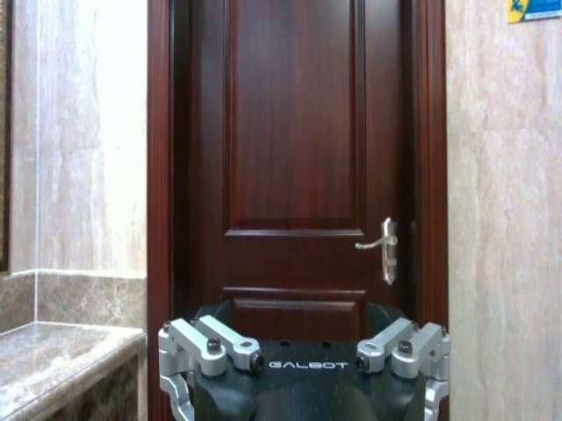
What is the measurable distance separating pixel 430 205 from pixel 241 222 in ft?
1.790

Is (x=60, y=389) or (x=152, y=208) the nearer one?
(x=60, y=389)

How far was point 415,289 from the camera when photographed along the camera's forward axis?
766 millimetres

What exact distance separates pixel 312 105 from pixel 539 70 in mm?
580

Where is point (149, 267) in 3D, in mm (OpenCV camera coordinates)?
(-395, 122, 834)

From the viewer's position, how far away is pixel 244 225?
916mm

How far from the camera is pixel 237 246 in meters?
0.918

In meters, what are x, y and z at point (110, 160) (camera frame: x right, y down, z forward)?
(-0.540, -0.122, 0.881)

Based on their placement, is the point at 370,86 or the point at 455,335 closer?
the point at 455,335

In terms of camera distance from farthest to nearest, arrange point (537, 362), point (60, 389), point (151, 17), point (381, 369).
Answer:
point (151, 17) > point (537, 362) > point (60, 389) > point (381, 369)

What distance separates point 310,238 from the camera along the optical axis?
0.886 meters

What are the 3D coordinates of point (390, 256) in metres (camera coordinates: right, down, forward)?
(0.309, 0.096, 0.836)

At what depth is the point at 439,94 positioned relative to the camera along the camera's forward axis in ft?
2.405

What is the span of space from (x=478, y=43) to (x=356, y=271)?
1.827 ft

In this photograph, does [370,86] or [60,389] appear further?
[370,86]

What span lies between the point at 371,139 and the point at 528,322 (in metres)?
0.530

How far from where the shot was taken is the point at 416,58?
767 mm

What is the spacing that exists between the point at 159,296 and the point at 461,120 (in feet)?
2.960

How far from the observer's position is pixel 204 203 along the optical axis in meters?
0.934

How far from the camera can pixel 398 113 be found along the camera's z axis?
85.0 centimetres

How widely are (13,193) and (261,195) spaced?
733mm

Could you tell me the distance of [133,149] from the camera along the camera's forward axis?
2.862 feet

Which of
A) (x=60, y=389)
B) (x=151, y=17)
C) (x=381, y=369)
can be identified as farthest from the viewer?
(x=151, y=17)
